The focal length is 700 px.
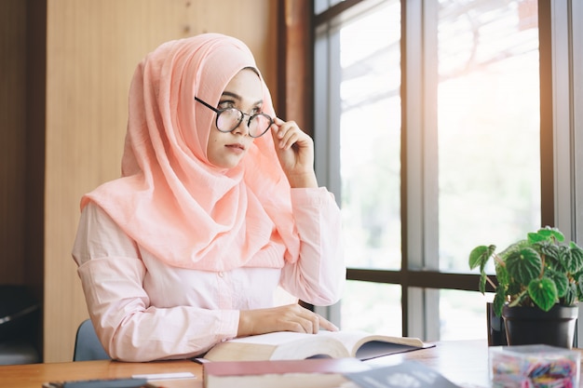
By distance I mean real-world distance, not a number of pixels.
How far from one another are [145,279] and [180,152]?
32 cm

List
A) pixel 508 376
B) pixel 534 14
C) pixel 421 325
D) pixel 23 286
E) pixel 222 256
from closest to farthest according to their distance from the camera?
pixel 508 376
pixel 222 256
pixel 534 14
pixel 421 325
pixel 23 286

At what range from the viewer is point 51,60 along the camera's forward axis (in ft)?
9.06

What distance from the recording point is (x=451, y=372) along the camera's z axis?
1.12 metres

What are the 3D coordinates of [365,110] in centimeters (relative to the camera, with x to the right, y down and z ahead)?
(32, -36, 299)

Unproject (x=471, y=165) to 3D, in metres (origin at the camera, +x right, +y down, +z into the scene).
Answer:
(0.62, -0.10, 2.40)

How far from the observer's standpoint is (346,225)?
3.07 meters

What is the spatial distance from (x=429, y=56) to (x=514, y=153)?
1.92ft

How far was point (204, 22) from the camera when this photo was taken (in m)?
3.12

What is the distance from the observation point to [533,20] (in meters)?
2.12

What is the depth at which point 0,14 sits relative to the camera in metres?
3.18

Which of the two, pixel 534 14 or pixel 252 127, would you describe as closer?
pixel 252 127

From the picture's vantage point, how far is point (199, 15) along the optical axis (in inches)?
122

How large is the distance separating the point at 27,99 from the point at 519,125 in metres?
2.15

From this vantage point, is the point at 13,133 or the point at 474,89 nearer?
the point at 474,89

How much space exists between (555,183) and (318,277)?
2.39ft

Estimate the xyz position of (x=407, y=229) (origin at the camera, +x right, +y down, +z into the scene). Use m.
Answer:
(0.43, 0.13, 2.60)

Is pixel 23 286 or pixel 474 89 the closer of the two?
pixel 474 89

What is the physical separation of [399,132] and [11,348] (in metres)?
1.72

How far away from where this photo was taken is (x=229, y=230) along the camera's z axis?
1.66m

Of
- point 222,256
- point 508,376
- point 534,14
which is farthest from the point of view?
point 534,14

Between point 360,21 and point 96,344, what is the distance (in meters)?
1.89

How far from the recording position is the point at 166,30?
9.92ft
